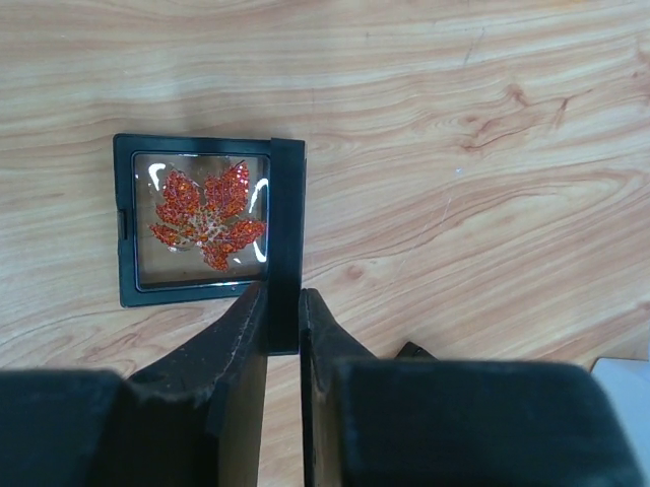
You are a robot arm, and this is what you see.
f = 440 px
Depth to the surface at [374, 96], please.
21.4cm, roughly.
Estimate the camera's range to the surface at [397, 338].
It's about 25.4cm away.
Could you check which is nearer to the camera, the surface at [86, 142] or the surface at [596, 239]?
The nearer one is the surface at [86, 142].
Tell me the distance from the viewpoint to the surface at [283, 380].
The depth is 22.6cm.
